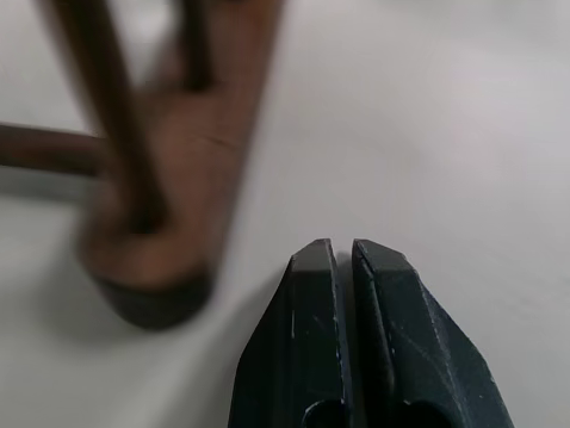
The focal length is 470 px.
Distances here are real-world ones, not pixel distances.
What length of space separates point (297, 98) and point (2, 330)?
0.09 m

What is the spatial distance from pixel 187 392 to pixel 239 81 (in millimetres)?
70

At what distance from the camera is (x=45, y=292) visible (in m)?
0.09

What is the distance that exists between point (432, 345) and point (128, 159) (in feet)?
0.17

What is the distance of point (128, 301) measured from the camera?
0.273 feet

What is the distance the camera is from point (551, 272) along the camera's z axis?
0.346 feet

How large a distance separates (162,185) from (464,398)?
0.06m

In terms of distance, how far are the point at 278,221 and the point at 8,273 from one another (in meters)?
0.06

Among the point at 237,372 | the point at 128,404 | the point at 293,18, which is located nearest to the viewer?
the point at 237,372

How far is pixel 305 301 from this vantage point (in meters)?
0.07

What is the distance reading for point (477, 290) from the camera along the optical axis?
10.2cm

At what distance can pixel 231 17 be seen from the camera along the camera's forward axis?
12.6cm

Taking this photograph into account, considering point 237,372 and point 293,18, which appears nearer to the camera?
point 237,372

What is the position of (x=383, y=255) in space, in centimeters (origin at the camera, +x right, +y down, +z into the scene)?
(1.8, 0.8, 8.6)

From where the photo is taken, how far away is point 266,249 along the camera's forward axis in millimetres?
107

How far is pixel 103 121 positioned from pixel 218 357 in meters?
0.05

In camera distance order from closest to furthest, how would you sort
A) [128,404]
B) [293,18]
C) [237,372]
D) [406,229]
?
[237,372] < [128,404] < [406,229] < [293,18]

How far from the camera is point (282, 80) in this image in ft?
0.45

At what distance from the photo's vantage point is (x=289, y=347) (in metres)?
0.07

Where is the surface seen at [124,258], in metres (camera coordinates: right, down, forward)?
(-0.027, 0.008, 0.081)

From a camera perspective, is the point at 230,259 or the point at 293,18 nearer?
the point at 230,259

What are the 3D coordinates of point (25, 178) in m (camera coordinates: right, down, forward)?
(-0.058, -0.008, 0.106)

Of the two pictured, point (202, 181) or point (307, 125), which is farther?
point (307, 125)
